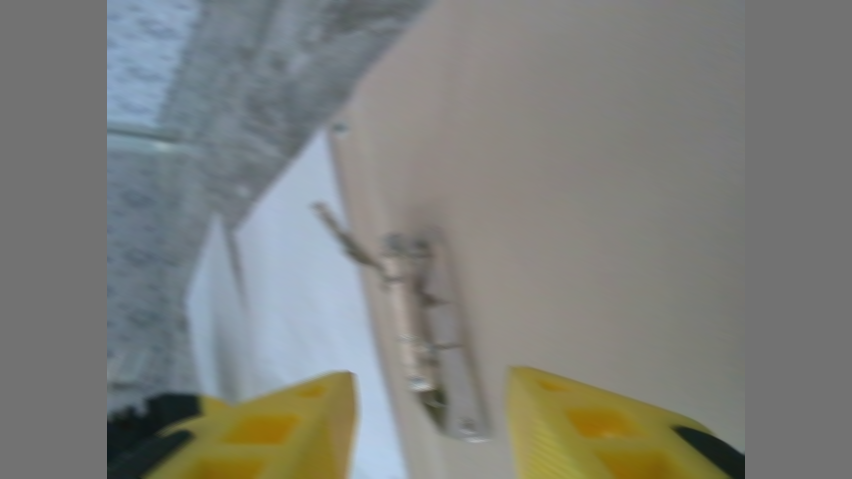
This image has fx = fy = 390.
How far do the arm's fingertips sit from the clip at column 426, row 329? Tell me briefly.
10.8 centimeters in a straight line.

